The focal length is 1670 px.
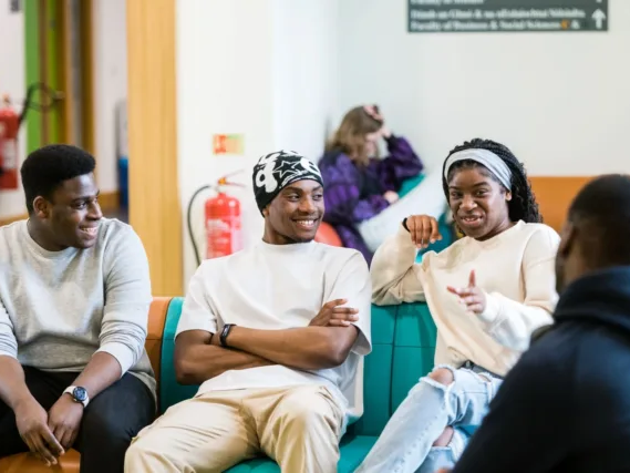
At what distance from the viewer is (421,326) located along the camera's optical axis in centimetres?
468

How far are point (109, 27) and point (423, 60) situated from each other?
5.78m

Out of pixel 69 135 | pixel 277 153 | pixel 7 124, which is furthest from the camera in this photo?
pixel 69 135

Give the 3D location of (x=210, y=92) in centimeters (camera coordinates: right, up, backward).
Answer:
(-52, 72, -832)

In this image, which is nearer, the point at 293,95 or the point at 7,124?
the point at 293,95

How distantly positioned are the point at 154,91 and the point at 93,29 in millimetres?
7319

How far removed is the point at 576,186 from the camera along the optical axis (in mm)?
10064

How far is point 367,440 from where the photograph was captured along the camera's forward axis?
14.7 feet

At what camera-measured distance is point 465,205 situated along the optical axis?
440cm

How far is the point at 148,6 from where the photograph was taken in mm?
8177

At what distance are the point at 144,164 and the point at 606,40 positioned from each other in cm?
395

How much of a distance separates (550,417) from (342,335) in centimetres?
220

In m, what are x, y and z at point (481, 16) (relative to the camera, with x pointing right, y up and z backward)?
(1.10, 1.46, -11.05)

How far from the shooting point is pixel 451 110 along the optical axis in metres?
11.3

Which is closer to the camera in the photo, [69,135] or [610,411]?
[610,411]

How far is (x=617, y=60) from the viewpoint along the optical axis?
1099cm

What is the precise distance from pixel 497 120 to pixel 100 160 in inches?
223

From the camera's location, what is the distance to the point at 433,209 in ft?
31.7

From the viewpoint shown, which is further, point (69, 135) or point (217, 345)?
point (69, 135)

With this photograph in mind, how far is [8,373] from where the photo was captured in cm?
420

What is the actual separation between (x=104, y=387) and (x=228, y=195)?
414 centimetres

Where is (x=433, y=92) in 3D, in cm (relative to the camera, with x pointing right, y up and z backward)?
(80, 98, -1130)

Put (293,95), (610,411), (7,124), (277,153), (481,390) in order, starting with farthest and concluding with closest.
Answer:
(7,124)
(293,95)
(277,153)
(481,390)
(610,411)
